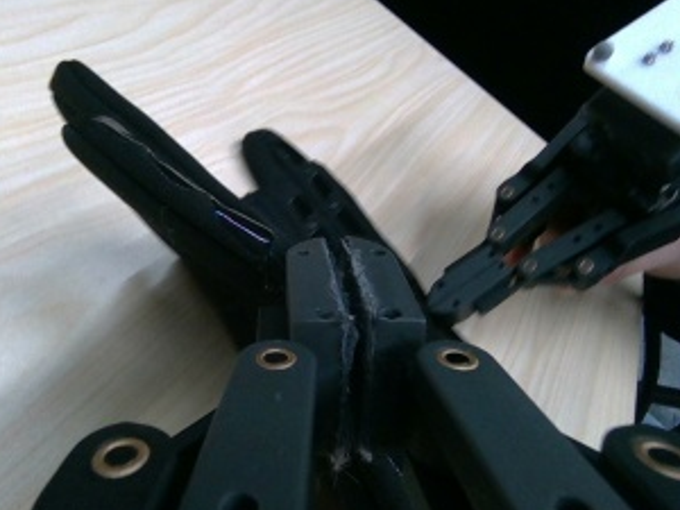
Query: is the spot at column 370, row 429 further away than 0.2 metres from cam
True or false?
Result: False
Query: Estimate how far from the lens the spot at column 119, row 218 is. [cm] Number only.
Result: 19.5
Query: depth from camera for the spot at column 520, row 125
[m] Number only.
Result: 0.467
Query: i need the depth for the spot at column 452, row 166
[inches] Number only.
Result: 14.2
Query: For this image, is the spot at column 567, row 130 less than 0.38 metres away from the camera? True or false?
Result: True
